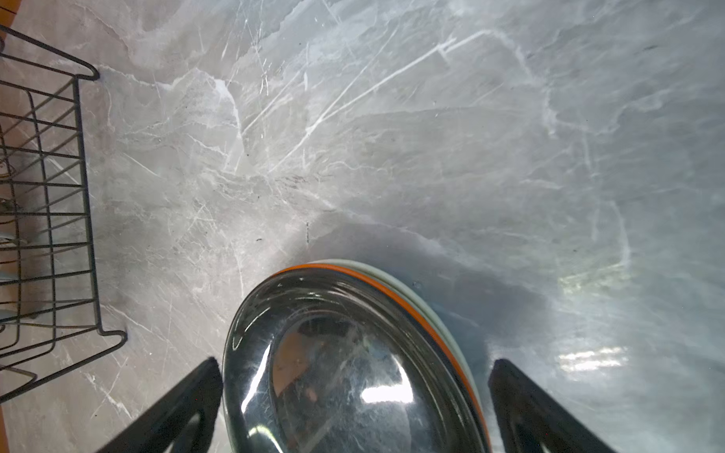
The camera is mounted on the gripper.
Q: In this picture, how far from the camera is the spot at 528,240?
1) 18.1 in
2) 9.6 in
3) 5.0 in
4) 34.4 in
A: 3) 5.0 in
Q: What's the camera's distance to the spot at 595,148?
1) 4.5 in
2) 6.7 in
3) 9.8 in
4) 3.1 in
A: 1) 4.5 in
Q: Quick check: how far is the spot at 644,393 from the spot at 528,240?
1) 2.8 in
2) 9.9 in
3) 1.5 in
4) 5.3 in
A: 1) 2.8 in
